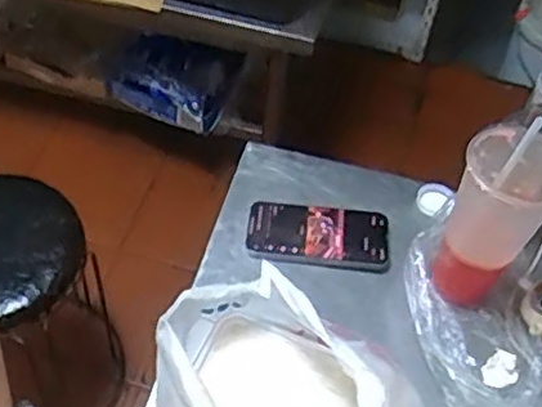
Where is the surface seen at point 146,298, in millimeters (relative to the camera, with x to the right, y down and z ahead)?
(-269, 204, 1579)

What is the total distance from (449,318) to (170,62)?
3.798ft

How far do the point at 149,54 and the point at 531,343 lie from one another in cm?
121.7

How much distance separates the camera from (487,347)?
716 mm

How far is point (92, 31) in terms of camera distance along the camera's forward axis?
1.677m

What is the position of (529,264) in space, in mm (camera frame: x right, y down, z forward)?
(258, 61, 753)

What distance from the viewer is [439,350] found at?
0.672 meters

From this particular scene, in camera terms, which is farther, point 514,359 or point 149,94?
point 149,94

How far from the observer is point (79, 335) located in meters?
1.538

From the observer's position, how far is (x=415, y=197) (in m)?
0.822

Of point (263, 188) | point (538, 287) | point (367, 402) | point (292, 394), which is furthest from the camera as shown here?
point (263, 188)

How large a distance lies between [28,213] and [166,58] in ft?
2.148

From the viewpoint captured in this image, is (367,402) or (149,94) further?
(149,94)

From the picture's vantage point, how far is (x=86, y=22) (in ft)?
5.450

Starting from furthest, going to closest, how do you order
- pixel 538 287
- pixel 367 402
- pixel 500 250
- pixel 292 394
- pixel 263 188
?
pixel 263 188 → pixel 538 287 → pixel 500 250 → pixel 292 394 → pixel 367 402

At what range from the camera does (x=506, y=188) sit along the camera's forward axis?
604mm

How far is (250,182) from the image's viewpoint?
83.1 cm

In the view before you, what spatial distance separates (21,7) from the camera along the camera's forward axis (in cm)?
169.4

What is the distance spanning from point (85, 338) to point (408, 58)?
4.646 ft

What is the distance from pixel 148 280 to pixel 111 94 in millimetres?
461

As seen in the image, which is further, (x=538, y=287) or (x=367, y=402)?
(x=538, y=287)

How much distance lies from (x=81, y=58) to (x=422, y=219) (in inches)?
45.49

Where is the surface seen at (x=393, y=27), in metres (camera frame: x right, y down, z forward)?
(0.391, -0.563, 2.393)
